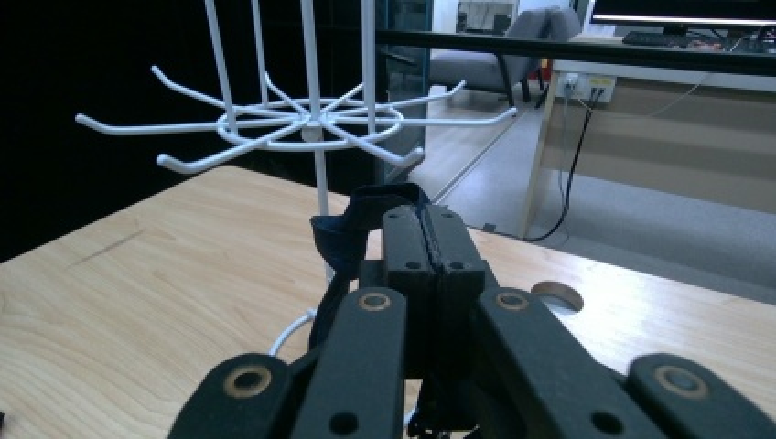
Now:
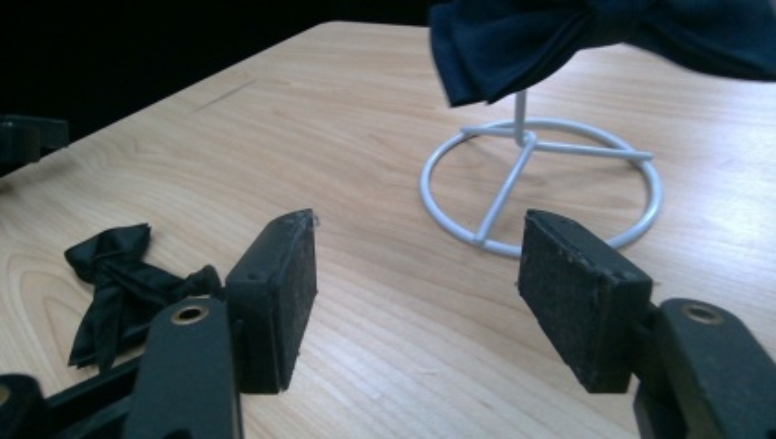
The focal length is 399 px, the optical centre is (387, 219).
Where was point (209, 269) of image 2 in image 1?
out of view
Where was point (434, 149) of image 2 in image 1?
[284, 327]
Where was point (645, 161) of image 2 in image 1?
hidden
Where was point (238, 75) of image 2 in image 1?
[128, 222]
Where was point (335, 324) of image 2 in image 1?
out of view
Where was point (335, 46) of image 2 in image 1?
[225, 198]
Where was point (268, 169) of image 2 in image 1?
[137, 341]
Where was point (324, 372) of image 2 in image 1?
out of view
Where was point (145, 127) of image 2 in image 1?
[18, 279]
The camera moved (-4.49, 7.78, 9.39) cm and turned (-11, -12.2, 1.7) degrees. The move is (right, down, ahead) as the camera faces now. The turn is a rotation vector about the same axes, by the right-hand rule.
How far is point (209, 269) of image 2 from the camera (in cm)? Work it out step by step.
Same point in image 1: out of view, so can't triangulate
Depth: about 19.4 cm
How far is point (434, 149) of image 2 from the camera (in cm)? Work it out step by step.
Same point in image 1: (284, 327)
Lens distortion: small
Corrected for the turn = (284, 327) rotated by (11, 12.2, -1.7) degrees = (375, 247)
Parallax in y = 247 - 149 = 98 px
Pixels from centre = 247 - 219 = 28 px
Depth = (focal length * move down - pixels from centre * move ahead) / parallax = (399 * 7.78 - 28 * 9.39) / 98 = (3104.22 - 262.92) / 98 = 2841.3 / 98 = 29.0 cm
